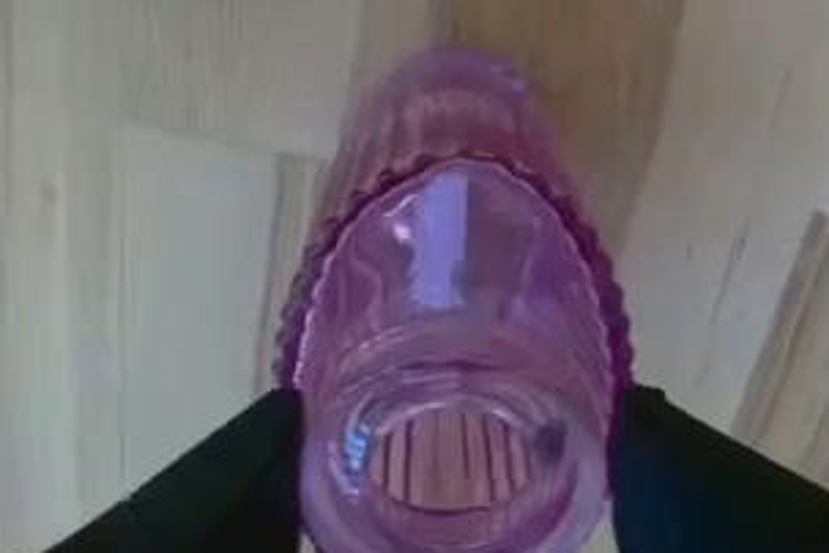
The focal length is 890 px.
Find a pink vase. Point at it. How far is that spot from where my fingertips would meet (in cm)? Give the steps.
Where the fingertips would meet: at (468, 435), depth: about 11.0 cm
Pink vase: at (455, 327), depth: about 10.6 cm
Forward = object depth - fingertip depth = 10.6 - 11.0 = -0.4 cm
Right of the fingertips: about -0.2 cm
Down from the fingertips: about -1.3 cm
Straight-line distance = sqrt(forward^2 + right^2 + down^2) = sqrt((-0.4)^2 + (-0.2)^2 + (-1.3)^2) = 1.4 cm
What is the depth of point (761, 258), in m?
0.169
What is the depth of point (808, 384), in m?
0.178
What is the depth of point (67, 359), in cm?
19.5
